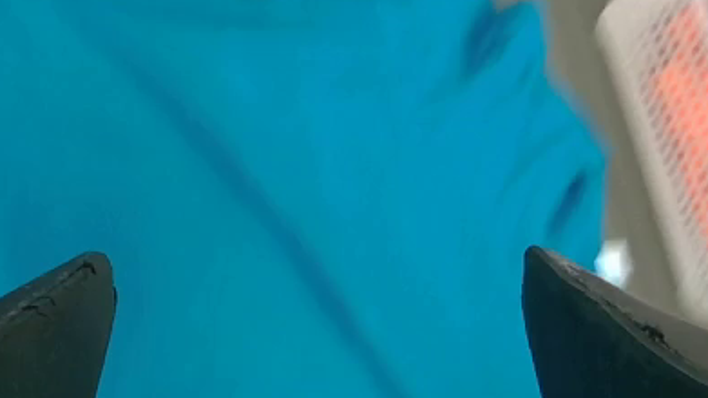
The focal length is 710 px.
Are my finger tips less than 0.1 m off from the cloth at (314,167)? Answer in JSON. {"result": false}
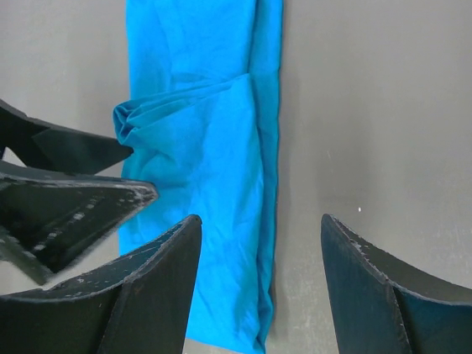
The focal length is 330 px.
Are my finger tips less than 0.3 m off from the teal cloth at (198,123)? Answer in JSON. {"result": true}
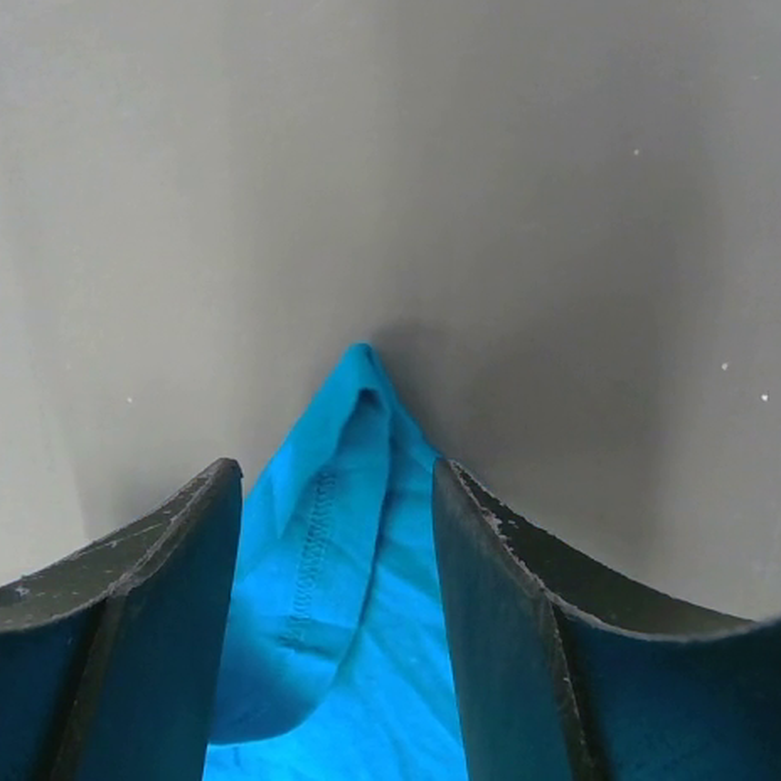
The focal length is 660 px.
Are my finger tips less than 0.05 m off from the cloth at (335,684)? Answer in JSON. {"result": false}
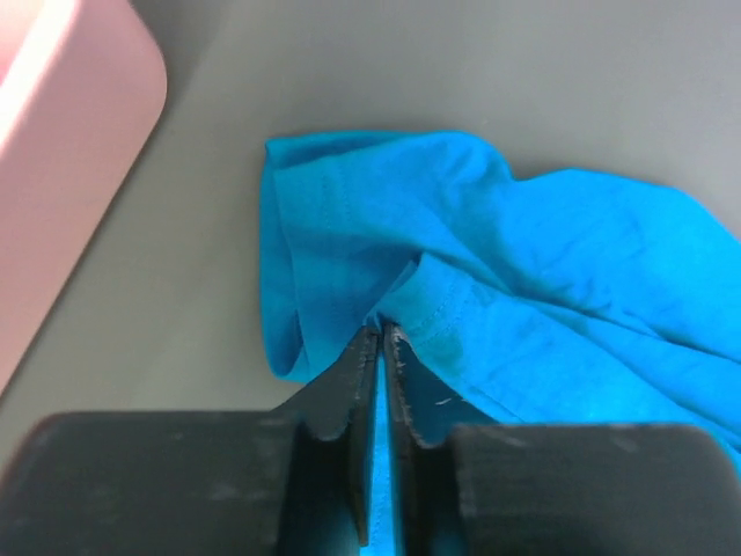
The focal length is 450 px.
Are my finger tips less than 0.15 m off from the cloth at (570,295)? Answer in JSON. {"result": true}
